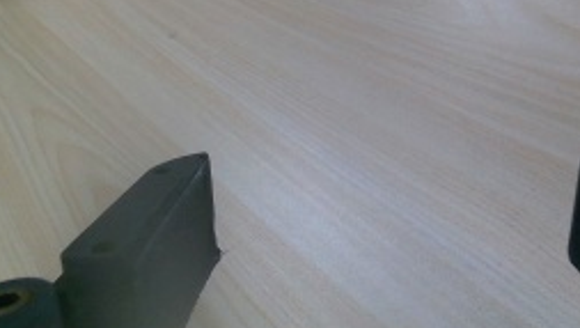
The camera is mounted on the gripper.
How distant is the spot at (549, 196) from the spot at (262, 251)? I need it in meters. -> around 0.099 m
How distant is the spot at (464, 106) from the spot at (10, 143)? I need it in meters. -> around 0.224 m
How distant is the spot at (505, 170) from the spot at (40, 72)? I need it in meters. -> around 0.263 m
